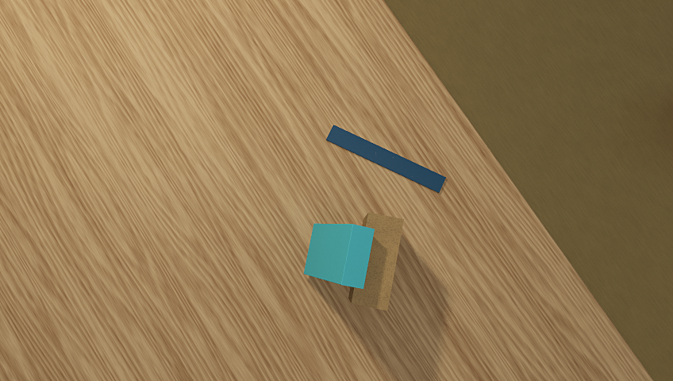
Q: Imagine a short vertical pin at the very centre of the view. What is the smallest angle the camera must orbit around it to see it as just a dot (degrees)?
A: 8
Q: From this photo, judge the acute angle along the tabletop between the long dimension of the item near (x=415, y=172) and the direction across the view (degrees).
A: 25
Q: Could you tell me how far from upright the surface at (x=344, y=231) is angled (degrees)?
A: 22
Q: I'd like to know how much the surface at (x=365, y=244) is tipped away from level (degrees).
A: 22
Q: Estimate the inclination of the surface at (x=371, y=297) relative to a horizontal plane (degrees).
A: 0
